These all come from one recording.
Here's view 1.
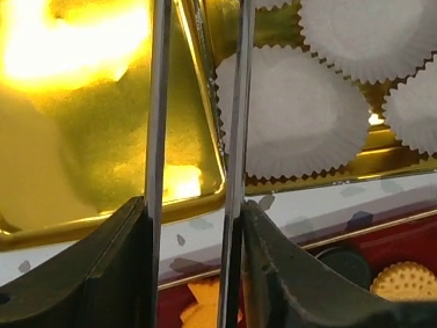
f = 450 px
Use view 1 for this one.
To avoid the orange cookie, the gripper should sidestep left.
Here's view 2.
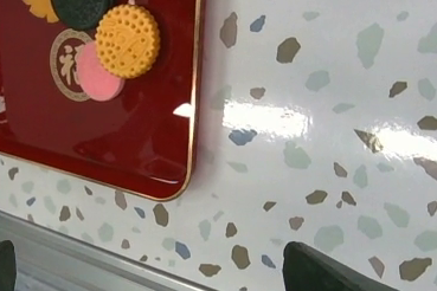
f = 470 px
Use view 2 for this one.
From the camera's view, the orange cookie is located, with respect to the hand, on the left.
